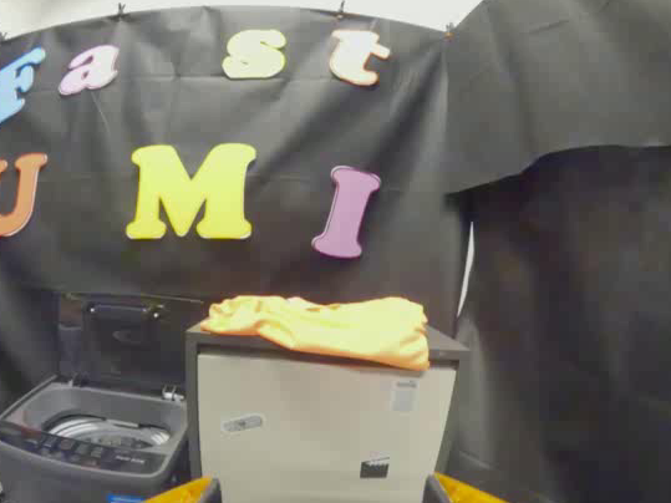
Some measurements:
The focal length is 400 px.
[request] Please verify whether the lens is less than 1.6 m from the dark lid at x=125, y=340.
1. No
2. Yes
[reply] 2.
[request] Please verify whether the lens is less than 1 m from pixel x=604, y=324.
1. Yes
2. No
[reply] 1.
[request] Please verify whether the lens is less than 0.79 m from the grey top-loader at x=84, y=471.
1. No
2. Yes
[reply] 2.
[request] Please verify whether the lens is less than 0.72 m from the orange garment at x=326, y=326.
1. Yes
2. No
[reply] 1.
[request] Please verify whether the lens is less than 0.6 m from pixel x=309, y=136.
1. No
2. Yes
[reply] 1.
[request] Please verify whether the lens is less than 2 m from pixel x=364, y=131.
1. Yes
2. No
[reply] 1.
